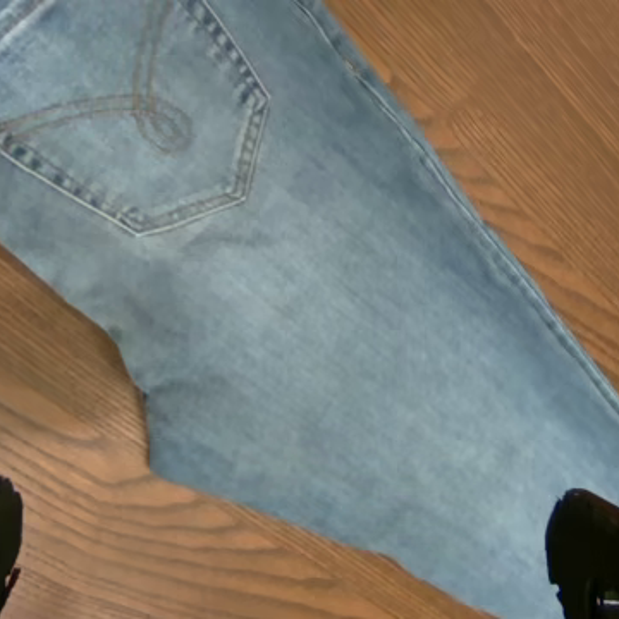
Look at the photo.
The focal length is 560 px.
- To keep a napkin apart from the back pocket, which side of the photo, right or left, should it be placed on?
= right
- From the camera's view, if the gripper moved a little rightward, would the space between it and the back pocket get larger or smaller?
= larger
